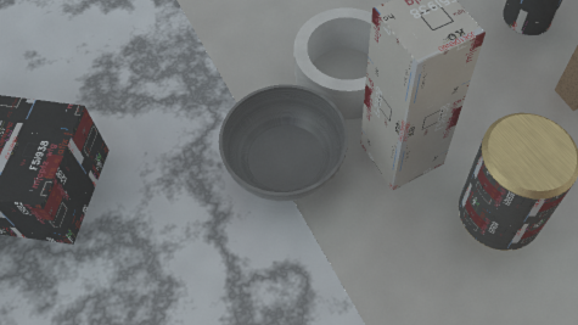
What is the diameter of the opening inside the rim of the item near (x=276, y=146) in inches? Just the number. 4.2
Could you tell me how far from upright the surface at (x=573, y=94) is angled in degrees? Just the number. 0
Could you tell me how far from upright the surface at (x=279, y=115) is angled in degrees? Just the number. 44
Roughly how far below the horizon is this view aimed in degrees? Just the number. 61
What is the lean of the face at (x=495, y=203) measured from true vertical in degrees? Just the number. 0
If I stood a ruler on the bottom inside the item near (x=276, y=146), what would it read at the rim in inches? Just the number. 1.4
